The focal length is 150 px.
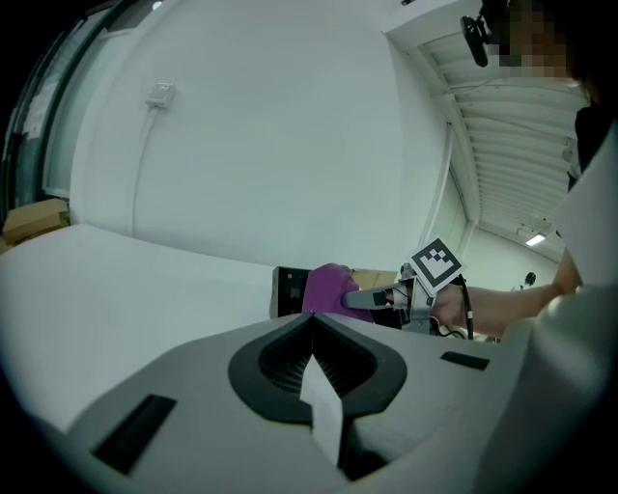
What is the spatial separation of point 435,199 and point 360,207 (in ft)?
3.82

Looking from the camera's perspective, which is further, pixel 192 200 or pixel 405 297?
pixel 192 200

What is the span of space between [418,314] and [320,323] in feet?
0.52

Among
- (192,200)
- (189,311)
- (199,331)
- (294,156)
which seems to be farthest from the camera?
(294,156)

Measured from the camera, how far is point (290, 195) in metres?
0.57

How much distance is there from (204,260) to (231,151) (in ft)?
1.24

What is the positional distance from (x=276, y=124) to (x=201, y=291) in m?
0.59

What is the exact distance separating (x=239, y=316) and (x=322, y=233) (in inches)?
20.94

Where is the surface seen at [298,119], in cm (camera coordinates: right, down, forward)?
(-4.5, -50.6, 47.1)

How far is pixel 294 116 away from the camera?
46.1 cm

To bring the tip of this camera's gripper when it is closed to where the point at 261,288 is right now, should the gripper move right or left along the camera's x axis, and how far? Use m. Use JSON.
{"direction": "left", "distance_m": 0.132}

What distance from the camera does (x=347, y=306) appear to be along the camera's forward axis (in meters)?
0.23

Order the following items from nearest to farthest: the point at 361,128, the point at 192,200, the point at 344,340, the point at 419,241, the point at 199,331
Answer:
1. the point at 344,340
2. the point at 199,331
3. the point at 192,200
4. the point at 361,128
5. the point at 419,241

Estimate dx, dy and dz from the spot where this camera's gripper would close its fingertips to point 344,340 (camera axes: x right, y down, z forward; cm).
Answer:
(1.1, -0.1, -3.8)

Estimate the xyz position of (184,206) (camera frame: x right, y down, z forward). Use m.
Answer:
(-0.438, -0.136, 0.408)

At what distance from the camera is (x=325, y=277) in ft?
0.88

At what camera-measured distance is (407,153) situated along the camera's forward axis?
811 mm

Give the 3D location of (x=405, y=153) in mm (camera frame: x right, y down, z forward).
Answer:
(654, -636, 802)

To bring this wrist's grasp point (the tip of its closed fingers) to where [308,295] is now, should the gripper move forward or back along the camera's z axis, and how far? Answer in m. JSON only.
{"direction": "forward", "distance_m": 0.142}

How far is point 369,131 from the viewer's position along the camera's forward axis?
0.62m

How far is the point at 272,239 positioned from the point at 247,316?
15.16 inches

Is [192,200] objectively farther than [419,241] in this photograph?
No

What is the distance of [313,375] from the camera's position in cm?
17.3

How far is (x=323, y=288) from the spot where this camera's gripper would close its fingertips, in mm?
153

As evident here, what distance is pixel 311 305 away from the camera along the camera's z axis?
246 mm

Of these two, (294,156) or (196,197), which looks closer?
(196,197)

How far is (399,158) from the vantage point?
78.8 centimetres
